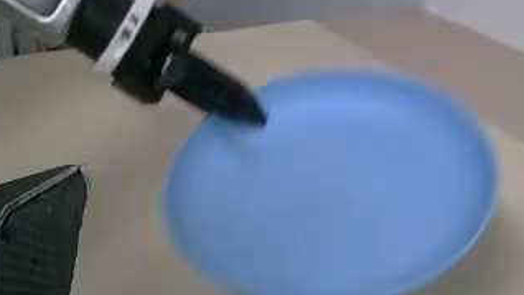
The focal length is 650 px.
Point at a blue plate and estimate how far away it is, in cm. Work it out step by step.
Pixel: (393, 163)
Opposite edges: (163, 191), (495, 191)
Apparent size = 495 - 163 = 332 px
True size ≈ 19.7 cm
Depth = focal length * true size / apparent size = 650 * 19.7 / 332 = 38.6 cm
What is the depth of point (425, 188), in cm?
39.6
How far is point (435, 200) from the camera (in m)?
0.387
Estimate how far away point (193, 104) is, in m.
0.434
